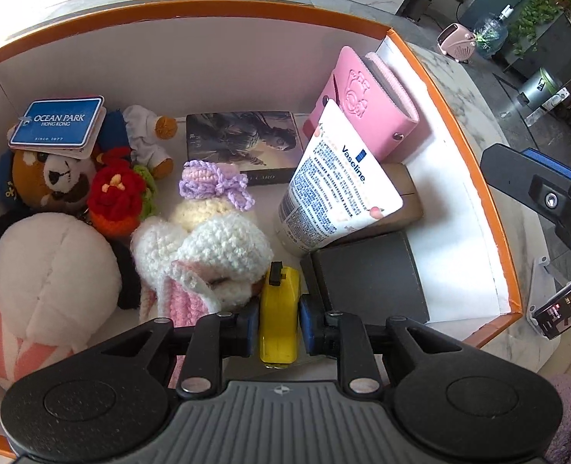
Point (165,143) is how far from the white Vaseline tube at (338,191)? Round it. 15 centimetres
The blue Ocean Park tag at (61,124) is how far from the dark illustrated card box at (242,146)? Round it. 13 centimetres
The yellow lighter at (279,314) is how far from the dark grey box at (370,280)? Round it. 8 centimetres
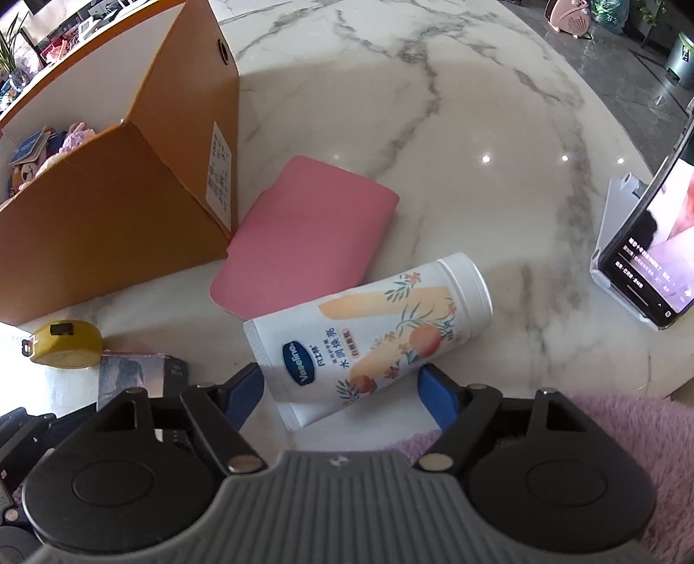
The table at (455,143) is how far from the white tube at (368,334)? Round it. 16 centimetres
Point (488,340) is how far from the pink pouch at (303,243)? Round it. 11 centimetres
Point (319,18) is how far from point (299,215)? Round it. 32 centimetres
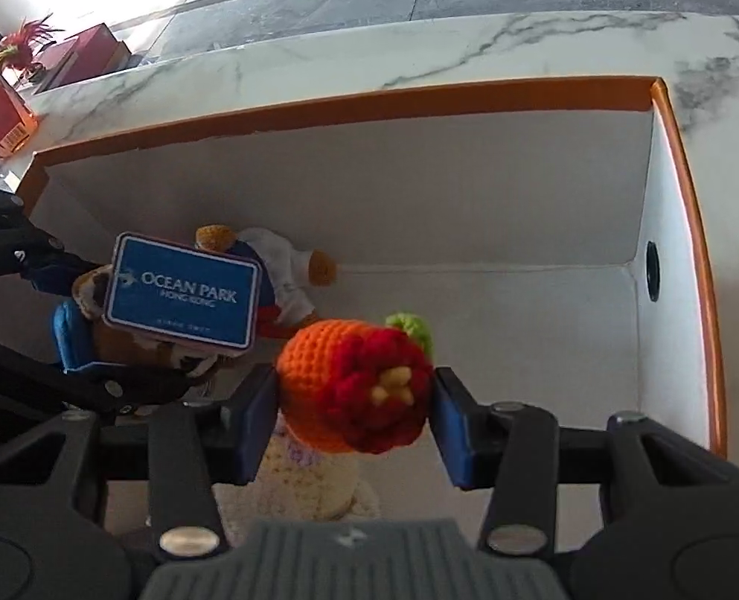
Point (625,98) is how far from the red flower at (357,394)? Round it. 13 centimetres
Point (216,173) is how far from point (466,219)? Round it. 11 centimetres
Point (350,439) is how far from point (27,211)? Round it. 22 centimetres
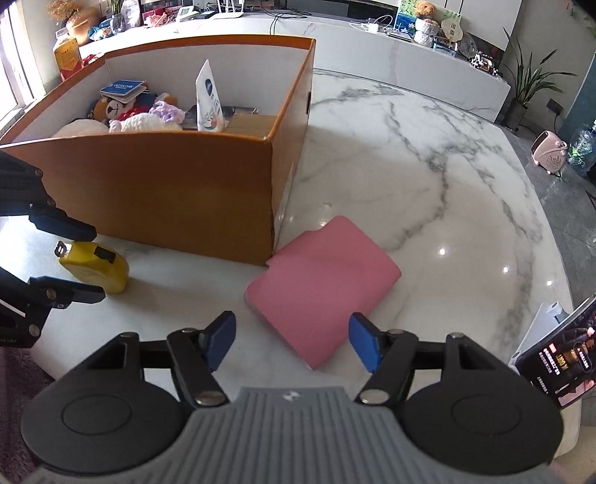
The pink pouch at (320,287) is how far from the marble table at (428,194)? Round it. 18 centimetres
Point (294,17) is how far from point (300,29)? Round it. 13 centimetres
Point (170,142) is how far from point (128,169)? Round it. 4 centimetres
